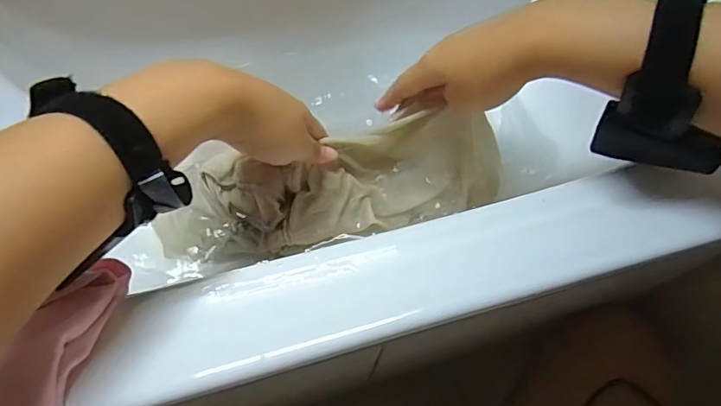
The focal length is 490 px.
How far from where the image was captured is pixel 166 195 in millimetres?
232

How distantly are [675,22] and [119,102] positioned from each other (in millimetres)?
273

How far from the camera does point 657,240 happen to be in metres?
0.298

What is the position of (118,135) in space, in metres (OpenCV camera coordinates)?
(-0.108, -0.030, 0.219)

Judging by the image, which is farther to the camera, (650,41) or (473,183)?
(473,183)

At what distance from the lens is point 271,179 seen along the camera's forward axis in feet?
1.302

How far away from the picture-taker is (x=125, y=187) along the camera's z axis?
0.222 metres

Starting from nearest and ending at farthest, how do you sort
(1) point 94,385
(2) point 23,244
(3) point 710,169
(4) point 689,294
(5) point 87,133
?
(2) point 23,244 → (5) point 87,133 → (1) point 94,385 → (3) point 710,169 → (4) point 689,294

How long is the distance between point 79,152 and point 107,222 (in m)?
0.033

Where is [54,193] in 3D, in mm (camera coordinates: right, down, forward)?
(-124, -4, 200)

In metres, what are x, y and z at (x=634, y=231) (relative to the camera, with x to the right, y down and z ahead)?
(0.169, 0.018, 0.303)

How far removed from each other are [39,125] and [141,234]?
8.63 inches

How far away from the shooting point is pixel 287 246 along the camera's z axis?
0.394 metres

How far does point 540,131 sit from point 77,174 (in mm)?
394

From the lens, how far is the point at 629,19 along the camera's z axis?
254 mm

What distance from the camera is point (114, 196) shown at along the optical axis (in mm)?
218

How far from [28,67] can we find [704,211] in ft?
1.607

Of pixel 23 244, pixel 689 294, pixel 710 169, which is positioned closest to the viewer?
pixel 23 244

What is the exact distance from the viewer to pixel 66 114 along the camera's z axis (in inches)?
8.47

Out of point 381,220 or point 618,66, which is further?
point 381,220

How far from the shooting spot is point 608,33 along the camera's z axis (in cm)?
25.3

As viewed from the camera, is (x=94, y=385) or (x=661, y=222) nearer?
(x=94, y=385)

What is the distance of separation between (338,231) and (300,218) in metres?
0.034
